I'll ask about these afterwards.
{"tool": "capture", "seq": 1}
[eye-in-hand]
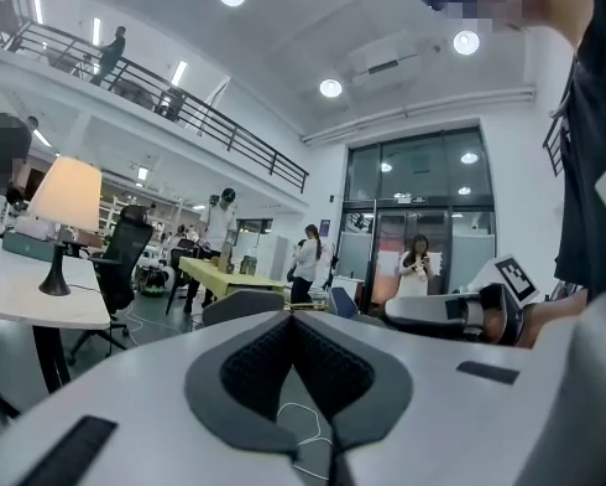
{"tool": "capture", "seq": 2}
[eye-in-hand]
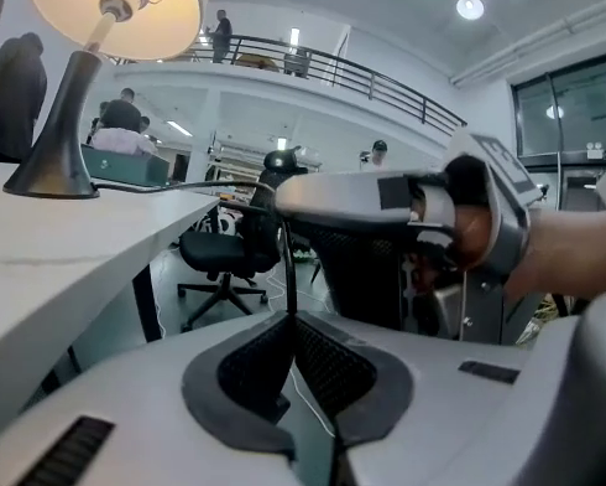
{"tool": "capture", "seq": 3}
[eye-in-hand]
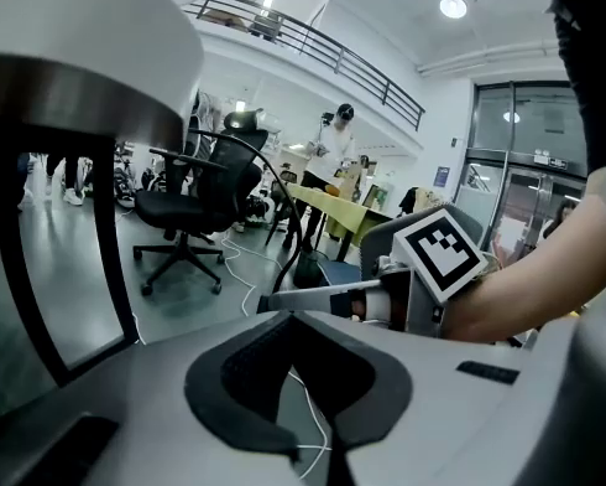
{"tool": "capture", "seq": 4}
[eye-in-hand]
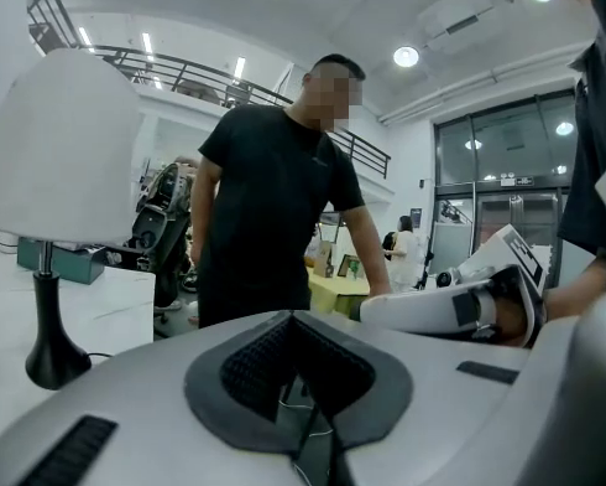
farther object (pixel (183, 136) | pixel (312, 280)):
Pixel (183, 136)
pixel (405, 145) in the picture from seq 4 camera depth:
4.20 m
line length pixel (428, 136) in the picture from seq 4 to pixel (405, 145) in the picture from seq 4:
0.67 m
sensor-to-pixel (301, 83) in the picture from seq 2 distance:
2.31 m
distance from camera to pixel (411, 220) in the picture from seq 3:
0.44 m
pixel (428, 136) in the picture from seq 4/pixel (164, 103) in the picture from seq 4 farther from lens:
Pixel (428, 136) in the picture from seq 4
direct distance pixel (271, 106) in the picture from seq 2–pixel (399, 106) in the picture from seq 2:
2.48 m
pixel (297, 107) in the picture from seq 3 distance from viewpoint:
3.35 m
